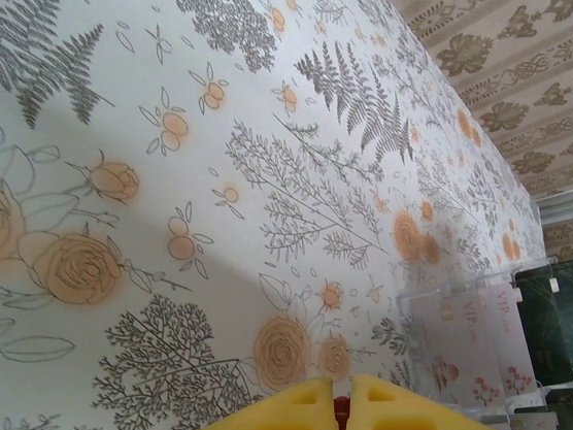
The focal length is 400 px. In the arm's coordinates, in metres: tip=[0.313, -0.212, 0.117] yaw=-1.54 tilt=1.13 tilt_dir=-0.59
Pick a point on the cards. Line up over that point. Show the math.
Cards: at (557, 321)
Spot straight below the gripper: (136, 399)
Offset right in the picture ≈ 0.275 m
Offset up in the picture ≈ 0.057 m
Picture right, in the arm's axes = (cos(yaw), sin(yaw)) = (cos(-1.54), sin(-1.54)) = (0.031, -1.000)
Picture up, in the arm's axes = (-sin(yaw), cos(yaw)) = (1.000, 0.031)
Move = offset right × picture right + offset up × picture up = 0.275 × (0.031, -1.000) + 0.057 × (1.000, 0.031) = (0.066, -0.273) m
New position = tip + move = (0.313, -0.212) + (0.066, -0.273) = (0.379, -0.485) m
Length of the move = √(0.066² + (-0.273)²) = 0.281 m
Already lined up (within 0.02 m)? 0.281 ≥ 0.02, so no
